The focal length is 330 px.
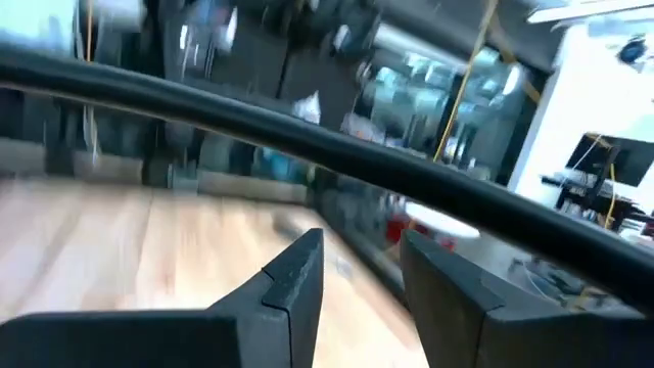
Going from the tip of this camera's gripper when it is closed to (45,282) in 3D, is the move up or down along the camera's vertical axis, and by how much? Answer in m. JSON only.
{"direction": "down", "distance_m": 0.092}

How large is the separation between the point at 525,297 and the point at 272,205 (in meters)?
0.805

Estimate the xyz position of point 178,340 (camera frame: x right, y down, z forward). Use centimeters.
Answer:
(-1.7, 1.7, 3.6)

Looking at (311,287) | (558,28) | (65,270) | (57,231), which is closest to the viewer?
(311,287)

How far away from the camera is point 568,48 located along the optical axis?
372.9 cm

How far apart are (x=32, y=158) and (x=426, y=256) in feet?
2.573

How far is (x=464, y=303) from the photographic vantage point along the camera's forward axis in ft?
0.213

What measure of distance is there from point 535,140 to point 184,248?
4391mm

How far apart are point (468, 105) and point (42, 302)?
14.210 feet

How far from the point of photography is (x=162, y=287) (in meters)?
0.412

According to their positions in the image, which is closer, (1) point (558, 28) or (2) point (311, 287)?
(2) point (311, 287)

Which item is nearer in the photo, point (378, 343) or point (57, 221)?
point (378, 343)

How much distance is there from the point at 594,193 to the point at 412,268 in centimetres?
341.8

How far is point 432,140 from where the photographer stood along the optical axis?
4093 millimetres

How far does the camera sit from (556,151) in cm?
381.1

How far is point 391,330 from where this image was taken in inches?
17.57

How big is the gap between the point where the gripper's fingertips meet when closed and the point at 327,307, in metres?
0.386

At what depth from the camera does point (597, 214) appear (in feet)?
8.942

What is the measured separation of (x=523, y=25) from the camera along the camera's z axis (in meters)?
3.526

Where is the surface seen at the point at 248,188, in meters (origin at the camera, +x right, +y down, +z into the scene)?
(-0.208, 0.009, 0.813)

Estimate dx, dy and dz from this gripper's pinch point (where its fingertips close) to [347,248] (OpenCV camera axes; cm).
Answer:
(1.9, 11.4, 57.3)

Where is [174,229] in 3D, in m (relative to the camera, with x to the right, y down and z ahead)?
(-0.280, 0.079, 0.578)

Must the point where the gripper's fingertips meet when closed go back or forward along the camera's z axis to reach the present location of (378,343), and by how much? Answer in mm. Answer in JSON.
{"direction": "forward", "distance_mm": 304}

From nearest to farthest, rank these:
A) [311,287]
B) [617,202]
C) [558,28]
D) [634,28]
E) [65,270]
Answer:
[311,287]
[65,270]
[617,202]
[634,28]
[558,28]

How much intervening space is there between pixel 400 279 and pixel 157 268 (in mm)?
374

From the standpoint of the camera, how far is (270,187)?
0.836m

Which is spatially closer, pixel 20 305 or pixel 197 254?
pixel 20 305
